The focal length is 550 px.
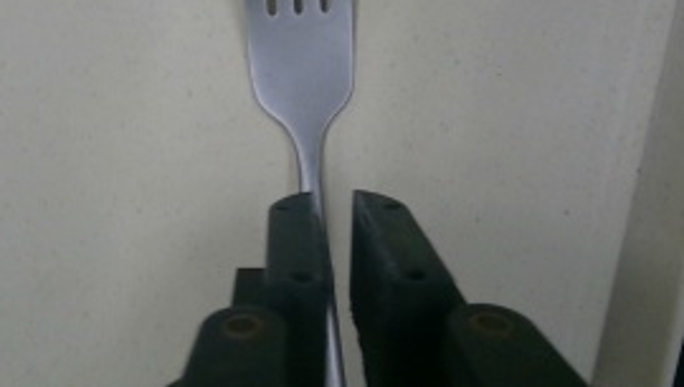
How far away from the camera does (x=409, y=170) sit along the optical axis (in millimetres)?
129

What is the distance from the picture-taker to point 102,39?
124mm

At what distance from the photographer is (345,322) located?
113 mm

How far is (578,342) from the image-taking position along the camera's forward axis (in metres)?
0.134

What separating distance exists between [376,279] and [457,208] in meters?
0.053

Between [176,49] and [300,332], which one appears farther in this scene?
[176,49]

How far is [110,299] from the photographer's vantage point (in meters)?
0.124

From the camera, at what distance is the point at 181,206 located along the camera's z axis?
0.126 metres

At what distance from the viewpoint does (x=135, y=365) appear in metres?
0.125

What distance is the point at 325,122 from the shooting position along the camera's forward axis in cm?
12.6

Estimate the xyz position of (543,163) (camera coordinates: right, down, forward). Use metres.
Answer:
(0.046, -0.007, 0.132)

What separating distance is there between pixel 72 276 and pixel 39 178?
0.96 inches

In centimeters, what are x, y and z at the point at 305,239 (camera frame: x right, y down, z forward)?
(-0.6, 0.7, 8.7)

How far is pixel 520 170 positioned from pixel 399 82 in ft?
0.114

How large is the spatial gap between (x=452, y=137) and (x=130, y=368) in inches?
3.65

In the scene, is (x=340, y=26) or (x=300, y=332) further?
(x=340, y=26)

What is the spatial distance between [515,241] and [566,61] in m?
0.043

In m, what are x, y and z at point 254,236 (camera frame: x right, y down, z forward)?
(-0.021, 0.010, 0.127)

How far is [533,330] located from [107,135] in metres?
0.099

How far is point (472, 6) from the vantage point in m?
0.131
